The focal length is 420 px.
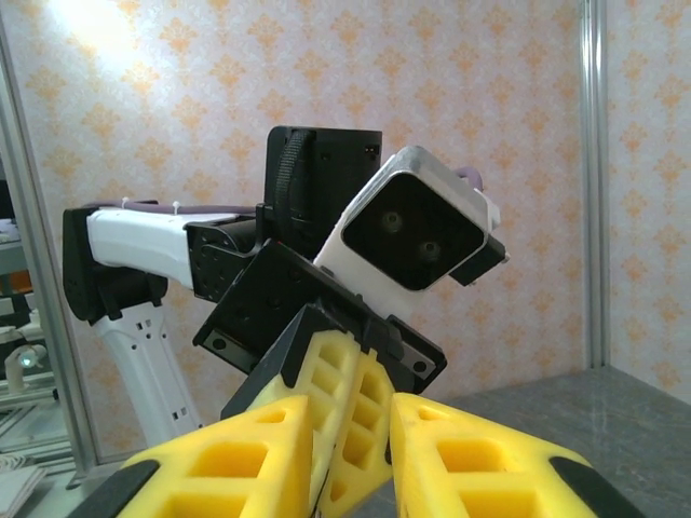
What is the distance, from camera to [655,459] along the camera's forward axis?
0.601 metres

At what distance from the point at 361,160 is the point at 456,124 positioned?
0.615 metres

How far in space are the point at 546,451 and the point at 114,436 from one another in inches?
34.48

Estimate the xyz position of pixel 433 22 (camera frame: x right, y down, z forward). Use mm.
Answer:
(152, -423, 759)

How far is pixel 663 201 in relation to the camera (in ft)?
2.386

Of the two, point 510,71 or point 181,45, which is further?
point 510,71

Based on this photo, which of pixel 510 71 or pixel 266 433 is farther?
pixel 510 71

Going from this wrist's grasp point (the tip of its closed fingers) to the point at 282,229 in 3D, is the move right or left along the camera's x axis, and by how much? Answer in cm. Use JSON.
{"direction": "left", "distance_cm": 4.0}

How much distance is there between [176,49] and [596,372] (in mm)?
1006

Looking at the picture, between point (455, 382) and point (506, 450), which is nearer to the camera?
point (506, 450)

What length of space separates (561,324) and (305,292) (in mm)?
876

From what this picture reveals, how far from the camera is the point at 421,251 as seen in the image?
15.9 centimetres

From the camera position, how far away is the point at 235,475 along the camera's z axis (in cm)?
7.4

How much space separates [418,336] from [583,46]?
34.09 inches

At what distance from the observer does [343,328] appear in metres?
0.156

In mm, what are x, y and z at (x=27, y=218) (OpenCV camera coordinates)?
(-512, -59, 664)

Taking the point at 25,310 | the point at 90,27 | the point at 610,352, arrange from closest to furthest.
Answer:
the point at 90,27
the point at 25,310
the point at 610,352

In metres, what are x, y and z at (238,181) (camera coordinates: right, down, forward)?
(-0.195, -0.129, 0.736)

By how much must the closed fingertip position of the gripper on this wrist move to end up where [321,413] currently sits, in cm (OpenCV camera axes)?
(-0.9, 1.3, 3.4)

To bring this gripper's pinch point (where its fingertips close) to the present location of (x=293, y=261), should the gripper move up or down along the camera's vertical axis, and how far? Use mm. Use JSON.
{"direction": "up", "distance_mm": 33}

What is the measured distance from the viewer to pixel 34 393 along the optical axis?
1029 millimetres

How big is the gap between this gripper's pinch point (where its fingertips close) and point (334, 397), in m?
0.042

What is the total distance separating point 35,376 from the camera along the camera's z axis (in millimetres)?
1064

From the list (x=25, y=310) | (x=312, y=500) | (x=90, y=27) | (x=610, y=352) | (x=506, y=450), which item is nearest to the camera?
(x=506, y=450)

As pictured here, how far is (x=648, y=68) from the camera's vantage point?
72.3 centimetres

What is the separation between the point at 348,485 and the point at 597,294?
0.916 meters

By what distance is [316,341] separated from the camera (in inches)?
5.65
